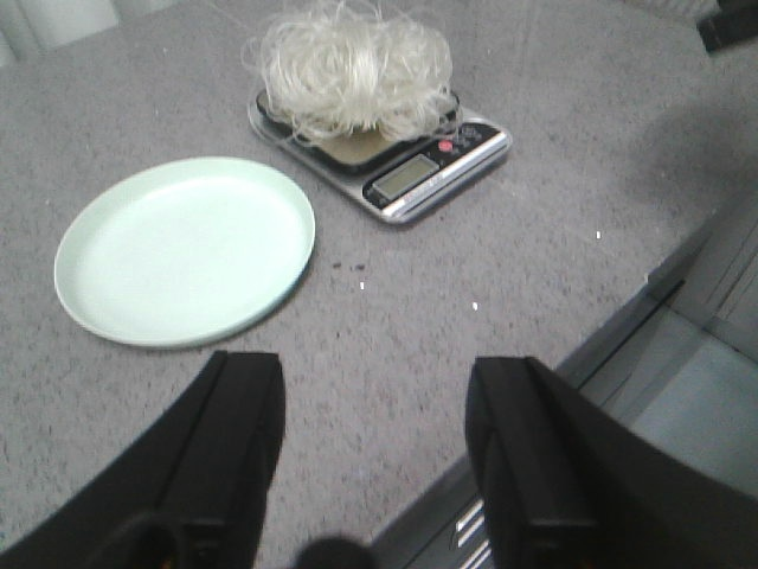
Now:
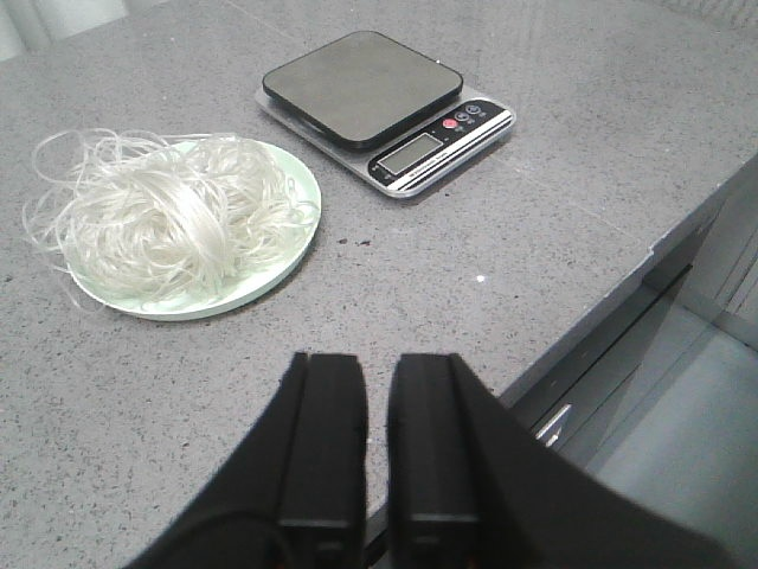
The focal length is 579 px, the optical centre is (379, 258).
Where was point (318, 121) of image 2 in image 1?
[312, 142]
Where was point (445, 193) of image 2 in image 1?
[441, 217]
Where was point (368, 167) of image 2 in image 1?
[363, 190]
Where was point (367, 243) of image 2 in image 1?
[361, 268]
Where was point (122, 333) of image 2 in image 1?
[113, 361]
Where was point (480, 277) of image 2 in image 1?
[475, 305]
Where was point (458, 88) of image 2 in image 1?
[455, 109]
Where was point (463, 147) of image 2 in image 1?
[459, 170]
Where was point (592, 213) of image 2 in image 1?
[588, 240]
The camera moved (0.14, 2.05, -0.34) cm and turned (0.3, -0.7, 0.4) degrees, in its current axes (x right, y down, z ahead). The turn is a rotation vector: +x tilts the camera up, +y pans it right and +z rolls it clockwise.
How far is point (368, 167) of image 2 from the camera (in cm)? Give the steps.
In image 1: (363, 190)
Lens distortion: small
Without the rotation = (363, 190) rotated by (-0.3, 0.7, -0.4) degrees = (370, 193)
Disparity in y = 193 − 167 = 26 px
Pixels from centre = 193 − 258 = -65 px
Depth = (focal length × move down − pixels from centre × move ahead) ÷ disparity = (579 × 2.05 − (-65) × (-0.34)) ÷ 26 = (1186.95 − 22.1) ÷ 26 = 1164.85 ÷ 26 = 44.8 cm
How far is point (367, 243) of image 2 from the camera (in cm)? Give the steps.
In image 1: (361, 268)
Lens distortion: small
Without the rotation = (361, 268) rotated by (-0.3, 0.7, -0.4) degrees = (368, 271)
Disparity in y = 271 − 243 = 28 px
Pixels from centre = 271 − 258 = 13 px
Depth = (focal length × move down − pixels from centre × move ahead) ÷ disparity = (579 × 2.05 − 13 × (-0.34)) ÷ 28 = (1186.95 − (-4.42)) ÷ 28 = 1191.37 ÷ 28 = 42.5 cm
